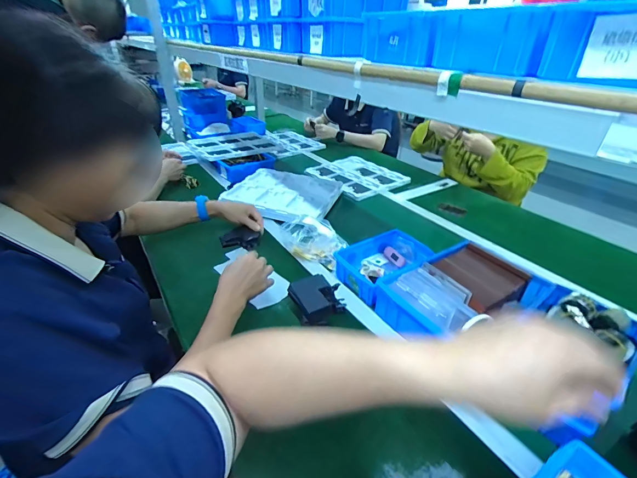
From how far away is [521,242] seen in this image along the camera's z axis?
1142 mm

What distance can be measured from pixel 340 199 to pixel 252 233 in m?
0.401

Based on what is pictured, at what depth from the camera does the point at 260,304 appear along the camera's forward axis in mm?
649

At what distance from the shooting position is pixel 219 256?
32.88 inches

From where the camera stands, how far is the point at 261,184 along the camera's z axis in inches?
43.69

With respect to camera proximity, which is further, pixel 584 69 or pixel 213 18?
pixel 213 18

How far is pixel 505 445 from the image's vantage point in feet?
1.440

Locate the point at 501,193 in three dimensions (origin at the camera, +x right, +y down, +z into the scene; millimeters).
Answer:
(741, -183, 1308)

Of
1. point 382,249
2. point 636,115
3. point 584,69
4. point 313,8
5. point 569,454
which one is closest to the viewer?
point 636,115

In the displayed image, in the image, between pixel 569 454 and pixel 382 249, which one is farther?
pixel 382 249

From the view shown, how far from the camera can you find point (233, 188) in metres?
1.088

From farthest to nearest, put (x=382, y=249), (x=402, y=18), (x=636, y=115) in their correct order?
(x=382, y=249), (x=402, y=18), (x=636, y=115)

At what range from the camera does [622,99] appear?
0.267 metres

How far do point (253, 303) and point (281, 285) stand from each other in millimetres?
66

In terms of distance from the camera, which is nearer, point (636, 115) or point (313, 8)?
point (636, 115)

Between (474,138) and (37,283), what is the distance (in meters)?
1.266

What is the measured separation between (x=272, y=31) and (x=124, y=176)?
510 millimetres

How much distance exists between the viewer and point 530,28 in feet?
1.072

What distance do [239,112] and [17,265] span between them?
1939mm

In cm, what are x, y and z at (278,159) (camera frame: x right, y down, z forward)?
(-18.6, -37.0, 150.9)

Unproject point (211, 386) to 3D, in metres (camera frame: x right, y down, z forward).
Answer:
(-0.093, 0.129, 0.282)

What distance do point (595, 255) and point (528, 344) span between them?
110.2 centimetres

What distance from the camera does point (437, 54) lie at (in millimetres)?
414
